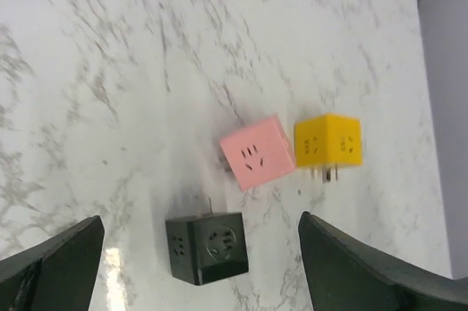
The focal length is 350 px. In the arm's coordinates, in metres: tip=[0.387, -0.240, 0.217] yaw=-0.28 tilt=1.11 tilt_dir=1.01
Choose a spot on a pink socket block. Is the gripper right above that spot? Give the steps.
Pink socket block: pixel (259, 153)
Where the gripper would land: (96, 231)
Offset right in the picture: about 0.140 m
Offset up in the picture: about 0.076 m
Picture right, in the arm's axes = (cos(yaw), sin(yaw)) = (cos(-0.28), sin(-0.28)) = (0.961, -0.276)
Picture up, in the arm's axes = (-sin(yaw), cos(yaw)) = (0.276, 0.961)
Move = offset right * picture right + offset up * picture up = 0.140 * (0.961, -0.276) + 0.076 * (0.276, 0.961) = (0.156, 0.034) m
New position = tip + move = (0.387, -0.240) + (0.156, 0.034) = (0.543, -0.206) m
Distance to move = sqrt(0.156^2 + 0.034^2) = 0.160 m
Lined up (within 0.02 m)? 0.160 >= 0.02, so no
